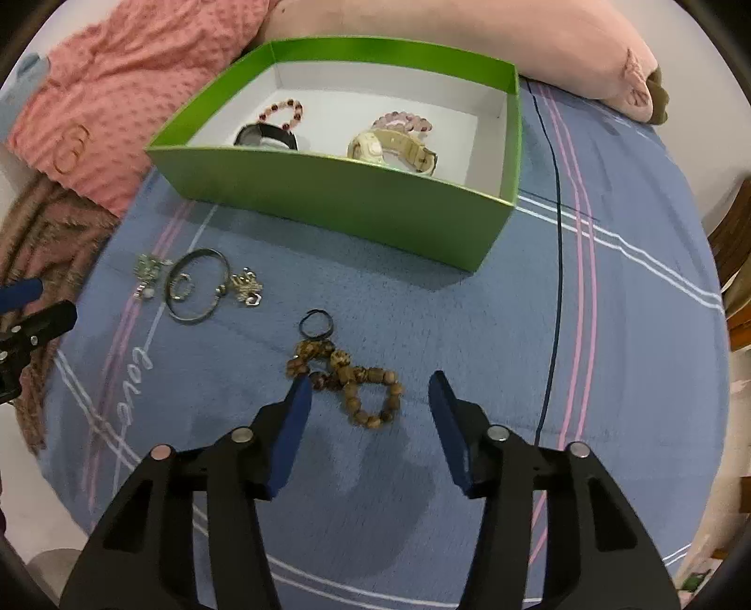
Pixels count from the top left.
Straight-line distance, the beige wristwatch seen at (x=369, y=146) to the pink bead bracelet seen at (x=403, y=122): 0.103 m.
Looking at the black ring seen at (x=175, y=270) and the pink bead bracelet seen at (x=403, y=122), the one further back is the pink bead bracelet.
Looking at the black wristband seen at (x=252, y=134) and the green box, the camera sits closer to the green box.
